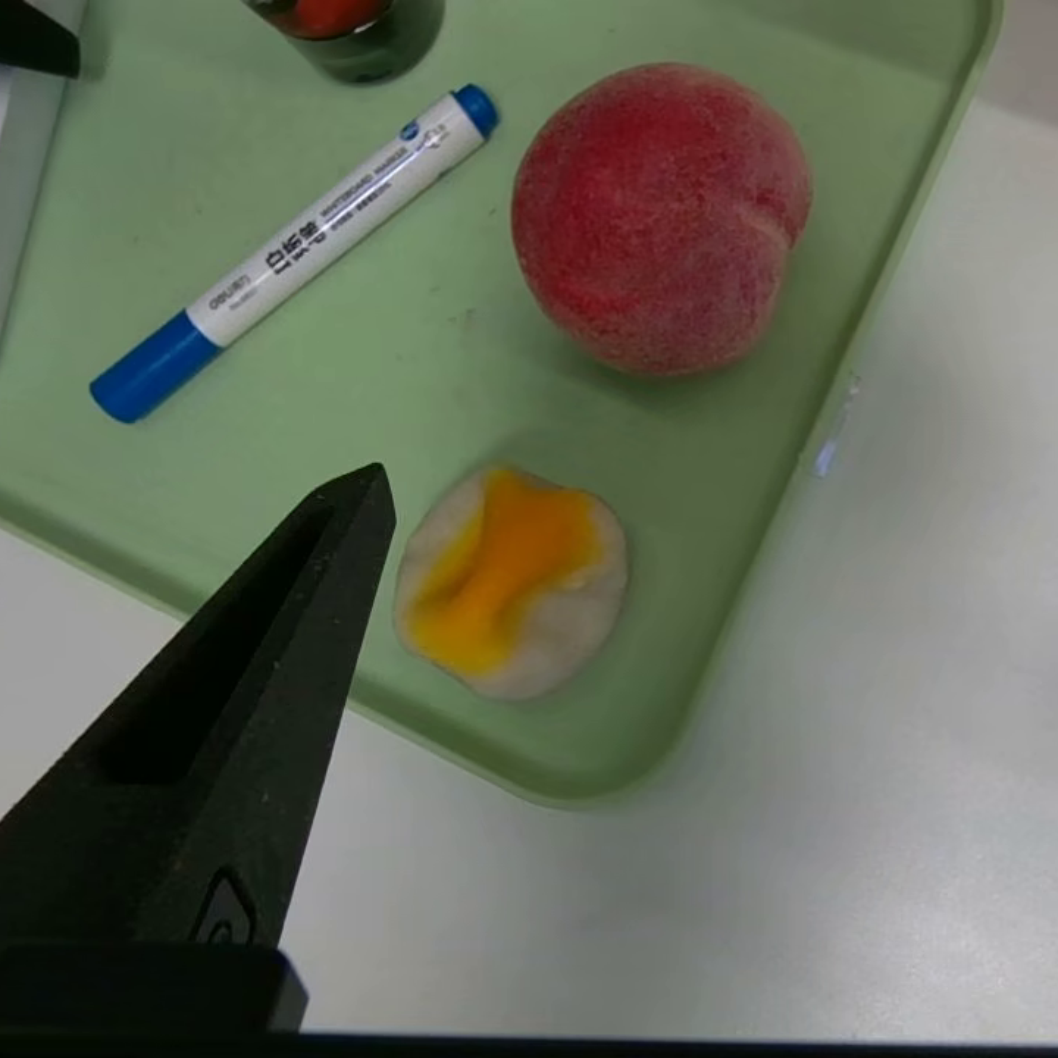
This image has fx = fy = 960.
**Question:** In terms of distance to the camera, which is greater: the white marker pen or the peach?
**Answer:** It's the white marker pen.

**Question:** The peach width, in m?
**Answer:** 0.064m or so.

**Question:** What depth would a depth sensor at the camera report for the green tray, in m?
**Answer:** Depth: 0.281m.

